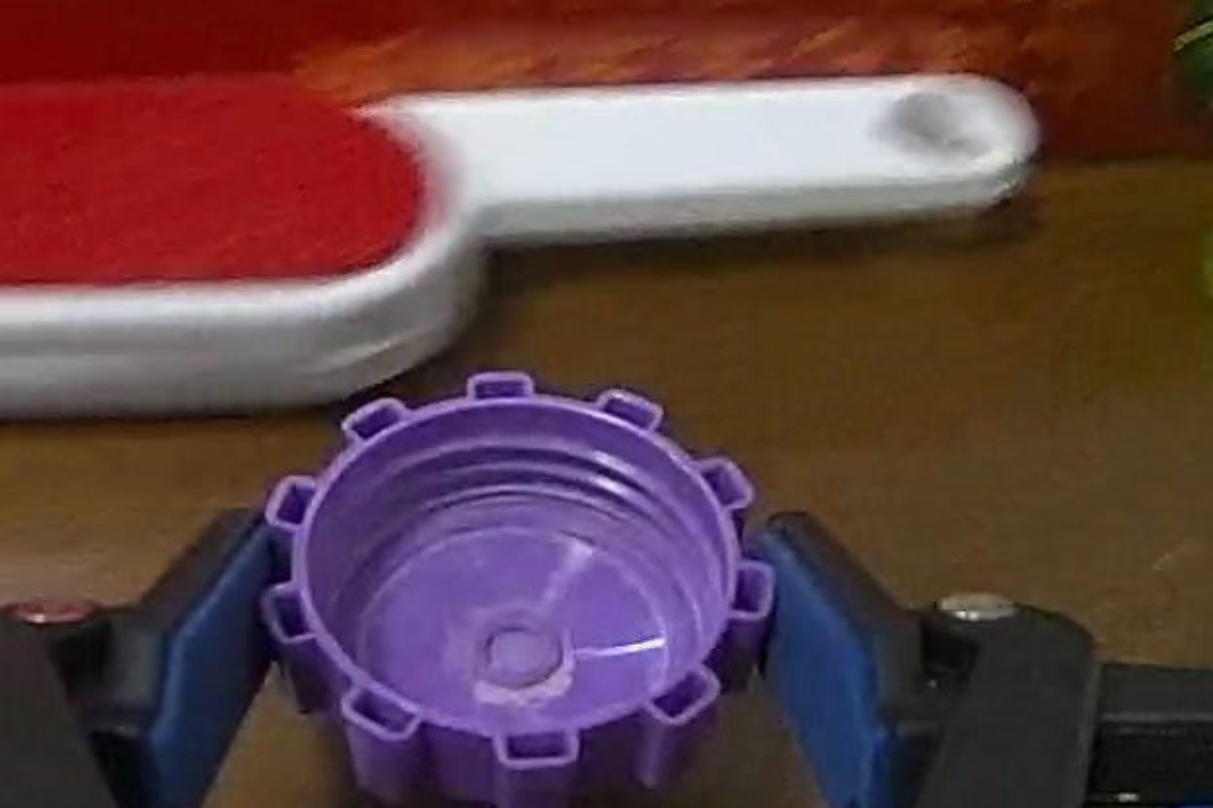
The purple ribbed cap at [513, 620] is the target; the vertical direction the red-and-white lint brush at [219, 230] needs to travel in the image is down.
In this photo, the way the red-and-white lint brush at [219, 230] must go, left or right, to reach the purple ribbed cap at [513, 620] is right.
